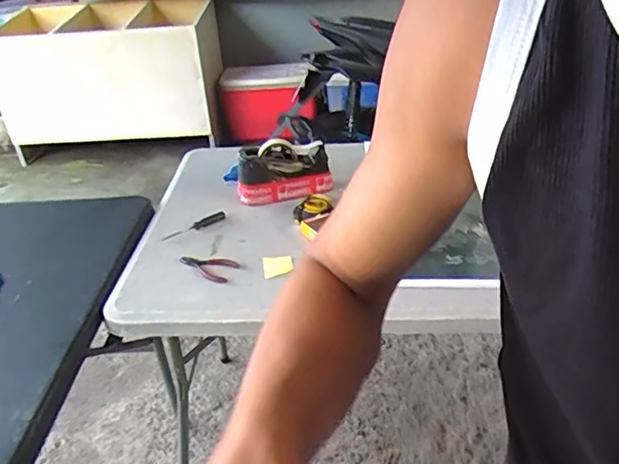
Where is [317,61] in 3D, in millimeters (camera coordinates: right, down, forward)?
(31, -689, 2107)

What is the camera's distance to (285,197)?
114.9 centimetres

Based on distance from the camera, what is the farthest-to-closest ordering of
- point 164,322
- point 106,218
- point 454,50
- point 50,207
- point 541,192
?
point 50,207 > point 106,218 > point 164,322 > point 454,50 > point 541,192

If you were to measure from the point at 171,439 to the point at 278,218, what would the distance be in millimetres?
829

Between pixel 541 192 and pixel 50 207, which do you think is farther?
pixel 50 207

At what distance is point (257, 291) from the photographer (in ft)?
2.91

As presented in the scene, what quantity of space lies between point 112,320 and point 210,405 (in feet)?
2.99

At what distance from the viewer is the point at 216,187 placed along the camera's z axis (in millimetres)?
1231

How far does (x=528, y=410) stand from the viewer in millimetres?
302

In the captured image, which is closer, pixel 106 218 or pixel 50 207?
pixel 106 218

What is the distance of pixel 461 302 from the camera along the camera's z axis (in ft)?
2.65

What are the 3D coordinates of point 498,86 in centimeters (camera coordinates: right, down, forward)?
(7.7, -5.9, 21.3)

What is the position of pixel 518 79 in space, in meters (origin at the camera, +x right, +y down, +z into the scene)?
(0.083, -0.060, 0.207)

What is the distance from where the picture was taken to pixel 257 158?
1117 mm

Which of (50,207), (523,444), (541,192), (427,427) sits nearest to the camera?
(541,192)

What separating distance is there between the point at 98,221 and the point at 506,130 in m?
1.01

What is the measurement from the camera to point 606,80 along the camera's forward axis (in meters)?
0.17

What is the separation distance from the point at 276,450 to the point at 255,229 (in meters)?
0.85

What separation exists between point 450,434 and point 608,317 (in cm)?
139.0

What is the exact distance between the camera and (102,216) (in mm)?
1084

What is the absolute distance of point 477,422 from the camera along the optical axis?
4.925ft

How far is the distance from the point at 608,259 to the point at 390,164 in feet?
0.40

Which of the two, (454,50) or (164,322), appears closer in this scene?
(454,50)
